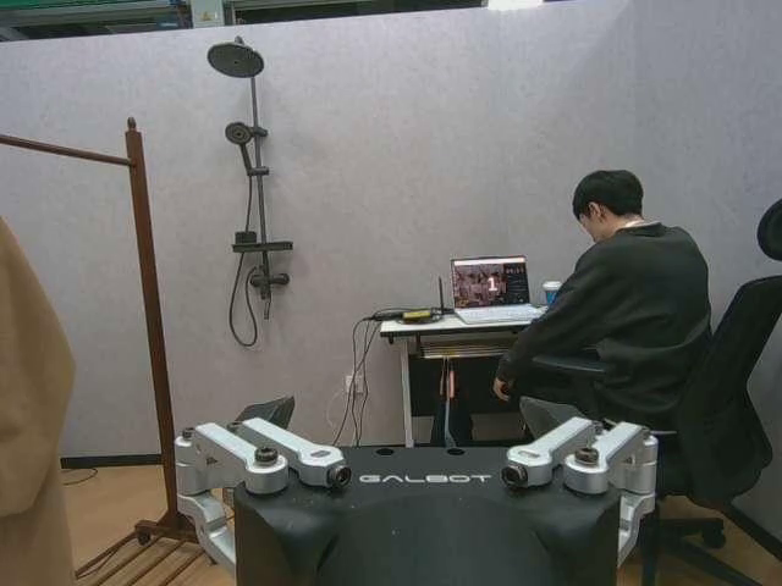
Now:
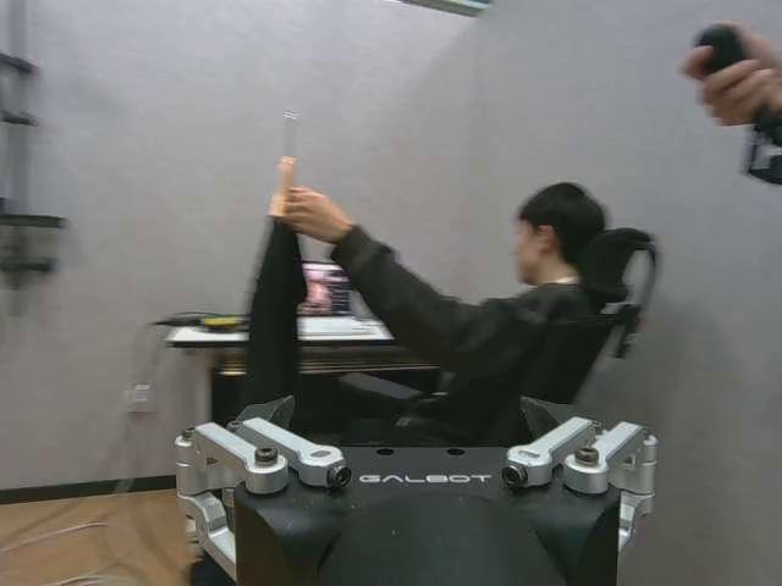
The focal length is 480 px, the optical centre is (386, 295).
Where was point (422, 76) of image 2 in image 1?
[581, 66]
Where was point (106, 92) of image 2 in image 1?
[314, 138]
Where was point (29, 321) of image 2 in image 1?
[274, 323]
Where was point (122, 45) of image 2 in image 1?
[322, 99]
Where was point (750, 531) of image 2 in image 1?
out of view
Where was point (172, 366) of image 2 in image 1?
[381, 354]
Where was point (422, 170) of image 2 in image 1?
[588, 157]
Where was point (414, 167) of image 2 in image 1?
[580, 156]
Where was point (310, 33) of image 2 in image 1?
[470, 52]
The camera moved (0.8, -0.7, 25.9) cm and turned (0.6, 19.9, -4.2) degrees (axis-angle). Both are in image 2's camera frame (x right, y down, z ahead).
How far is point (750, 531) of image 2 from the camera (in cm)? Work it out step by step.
In image 1: out of view, so can't triangulate
Depth ≈ 101.6 cm
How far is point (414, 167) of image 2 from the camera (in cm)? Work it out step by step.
In image 1: (580, 156)
Lens distortion: small
Without the rotation = (580, 156) rotated by (-0.6, -19.9, 4.2) degrees = (412, 179)
Shift in y = 179 - 167 = 12 px
Pixels from centre = 179 - 295 = -116 px
Depth = (focal length × move down - pixels from centre × move ahead) / shift = (480 × (-0.7) - (-116) × 25.9) / 12 = (-336 - (-3004.4)) / 12 = 2668.4 / 12 = 222.4 cm
